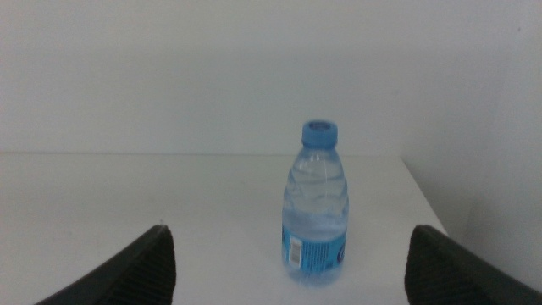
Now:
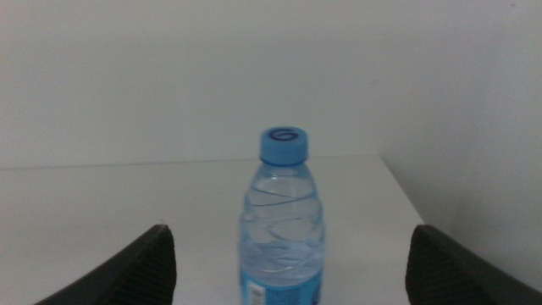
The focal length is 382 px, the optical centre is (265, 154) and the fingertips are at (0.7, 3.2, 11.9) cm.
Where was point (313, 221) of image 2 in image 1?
[339, 196]
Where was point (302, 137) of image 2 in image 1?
[334, 129]
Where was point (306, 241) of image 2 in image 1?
[334, 210]
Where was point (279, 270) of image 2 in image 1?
[313, 229]
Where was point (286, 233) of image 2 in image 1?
[319, 204]
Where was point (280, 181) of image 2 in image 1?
[316, 164]
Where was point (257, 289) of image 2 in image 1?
[296, 242]
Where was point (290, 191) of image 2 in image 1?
[323, 172]
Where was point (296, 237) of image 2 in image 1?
[327, 208]
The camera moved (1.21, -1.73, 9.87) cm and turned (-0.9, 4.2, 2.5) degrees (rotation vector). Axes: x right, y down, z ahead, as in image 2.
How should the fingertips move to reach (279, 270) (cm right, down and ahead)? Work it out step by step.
In image 1: (313, 229)
Lens distortion: small
Corrected for the turn = (313, 229) rotated by (0.9, -4.2, -2.5) degrees = (288, 221)
Shift in y = 221 - 270 = -49 px
Pixels from centre = 221 - 154 = 67 px
Depth = (focal length * move down - pixels from centre * move ahead) / shift = (382 * (-1.73) - 67 * 9.87) / (-49) = (-660.86 - 661.29) / (-49) = -1322.15 / (-49) = 27.0 cm
Right of the camera = (x - centre x) * depth / focal length = (279 - 265) * 27.0 / 382 = 1.0 cm
Down from the camera = (y - centre y) * depth / focal length = (270 - 154) * 27.0 / 382 = 8.2 cm
Offset = (right, down, depth) - fingertips = (1.0, 8.2, 27.0) - (0.7, 3.2, 11.9) = (0.3, 5.0, 15.1) cm
Between the fingers? no
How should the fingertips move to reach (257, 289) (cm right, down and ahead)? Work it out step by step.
In image 1: (296, 242)
Lens distortion: small
Corrected for the turn = (296, 242) rotated by (0.9, -4.2, -2.5) degrees = (272, 235)
Shift in y = 235 - 289 = -54 px
Pixels from centre = 235 - 154 = 81 px
Depth = (focal length * move down - pixels from centre * move ahead) / shift = (382 * (-1.73) - 81 * 9.87) / (-54) = (-660.86 - 799.47) / (-54) = -1460.33 / (-54) = 27.0 cm
Right of the camera = (x - centre x) * depth / focal length = (257 - 265) * 27.0 / 382 = -0.6 cm
Down from the camera = (y - centre y) * depth / focal length = (289 - 154) * 27.0 / 382 = 9.5 cm
Offset = (right, down, depth) - fingertips = (-0.6, 9.5, 27.0) - (0.7, 3.2, 11.9) = (-1.3, 6.3, 15.1) cm
Between the fingers? no
